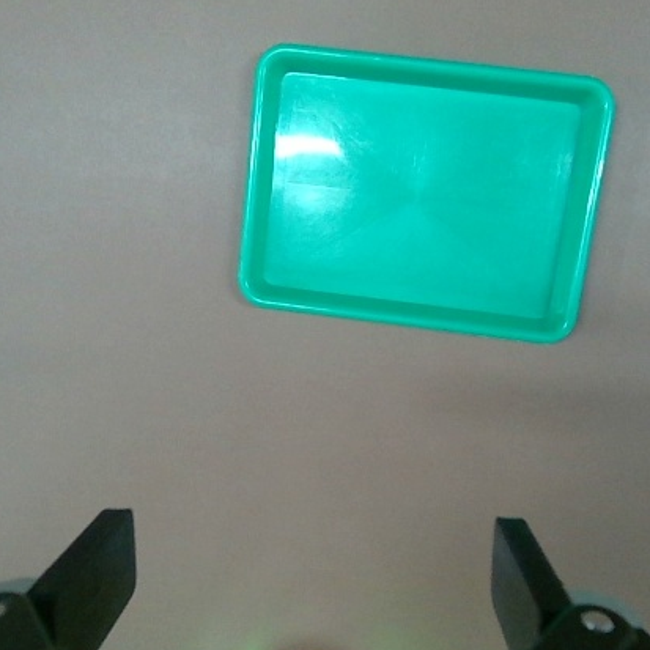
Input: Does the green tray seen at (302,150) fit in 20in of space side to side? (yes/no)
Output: yes
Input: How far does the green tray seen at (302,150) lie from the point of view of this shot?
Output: 60.9cm
